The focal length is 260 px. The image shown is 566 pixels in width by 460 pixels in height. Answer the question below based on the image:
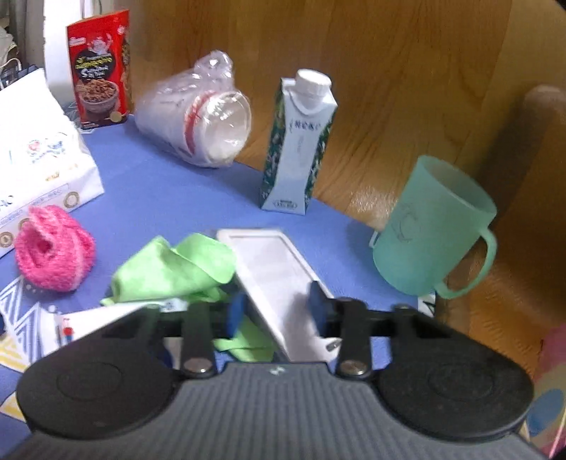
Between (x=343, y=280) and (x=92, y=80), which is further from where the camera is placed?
(x=92, y=80)

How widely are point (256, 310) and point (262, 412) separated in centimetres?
8.9

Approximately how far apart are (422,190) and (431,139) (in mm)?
108

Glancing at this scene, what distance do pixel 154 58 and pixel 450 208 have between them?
521mm

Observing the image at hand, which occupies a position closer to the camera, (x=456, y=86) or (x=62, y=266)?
(x=62, y=266)

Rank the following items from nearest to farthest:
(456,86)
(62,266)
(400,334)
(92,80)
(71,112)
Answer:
(400,334)
(62,266)
(456,86)
(92,80)
(71,112)

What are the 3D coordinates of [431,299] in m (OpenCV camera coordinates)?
(0.136, 0.065, 0.196)

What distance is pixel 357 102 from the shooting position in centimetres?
27.0

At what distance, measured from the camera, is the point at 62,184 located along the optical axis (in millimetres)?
171

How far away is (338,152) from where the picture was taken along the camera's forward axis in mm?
307

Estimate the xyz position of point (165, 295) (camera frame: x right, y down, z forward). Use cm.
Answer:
(-6.5, 4.1, 13.9)

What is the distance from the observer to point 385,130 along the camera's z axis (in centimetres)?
27.0

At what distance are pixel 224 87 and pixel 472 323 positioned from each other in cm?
35.4

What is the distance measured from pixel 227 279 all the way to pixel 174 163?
0.188 m

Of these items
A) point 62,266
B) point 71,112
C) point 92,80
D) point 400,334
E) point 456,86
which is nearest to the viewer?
point 400,334

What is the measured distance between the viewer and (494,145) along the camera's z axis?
0.649ft

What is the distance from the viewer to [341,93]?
27.4 centimetres

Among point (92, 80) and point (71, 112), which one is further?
point (71, 112)

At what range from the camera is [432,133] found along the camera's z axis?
23.9cm

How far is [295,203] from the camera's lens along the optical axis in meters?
0.248

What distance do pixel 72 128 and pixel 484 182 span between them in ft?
1.377

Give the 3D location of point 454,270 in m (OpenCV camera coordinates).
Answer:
(0.177, 0.045, 0.216)

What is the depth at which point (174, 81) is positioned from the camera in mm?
288
